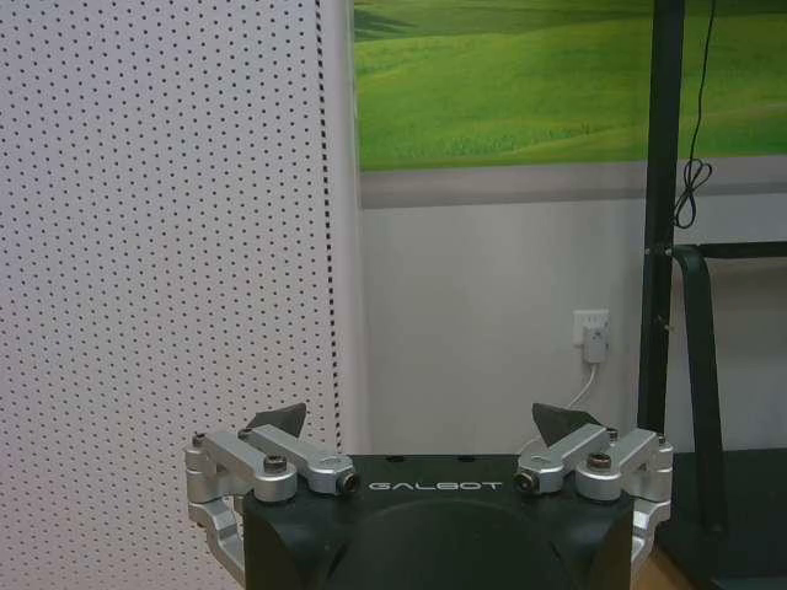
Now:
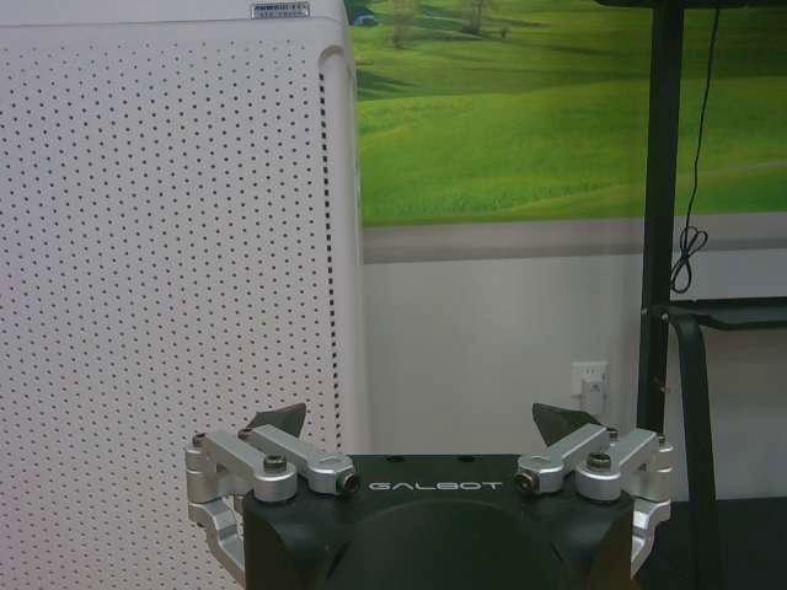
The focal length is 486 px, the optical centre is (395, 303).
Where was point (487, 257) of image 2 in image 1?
[487, 202]
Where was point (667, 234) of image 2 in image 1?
[669, 174]
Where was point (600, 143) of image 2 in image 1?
[601, 84]
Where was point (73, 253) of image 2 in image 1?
[61, 152]
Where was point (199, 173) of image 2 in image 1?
[192, 67]
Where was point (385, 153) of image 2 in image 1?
[383, 95]
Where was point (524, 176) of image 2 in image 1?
[524, 118]
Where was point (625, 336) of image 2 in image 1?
[627, 283]
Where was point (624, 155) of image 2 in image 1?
[625, 97]
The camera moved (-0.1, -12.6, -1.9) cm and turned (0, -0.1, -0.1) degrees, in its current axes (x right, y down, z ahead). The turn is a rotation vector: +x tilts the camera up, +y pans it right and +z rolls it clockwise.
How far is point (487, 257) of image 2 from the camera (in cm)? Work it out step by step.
In image 1: (487, 202)
Lens distortion: small
With the camera's turn undone = (487, 202) rotated by (0, 0.1, 0.1) degrees = (488, 202)
Parallax in y = 202 - 257 = -55 px
Pixels from centre = 202 - 303 = -101 px
Depth = (focal length · move down - pixels from centre · move ahead) / parallax = (486 · (-12.6) - (-101) · (-1.9)) / (-55) = (-6123.6 - 191.9) / (-55) = -6315.5 / (-55) = 114.8 cm
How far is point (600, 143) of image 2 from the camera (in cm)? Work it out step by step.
In image 1: (601, 84)
Lens distortion: small
With the camera's turn undone = (601, 84) rotated by (0, 0.1, 0.1) degrees = (602, 84)
Parallax in y = 84 - 143 = -59 px
Pixels from centre = 84 - 303 = -219 px
Depth = (focal length · move down - pixels from centre · move ahead) / parallax = (486 · (-12.6) - (-219) · (-1.9)) / (-59) = (-6123.6 - 416.1) / (-59) = -6539.7 / (-59) = 110.8 cm
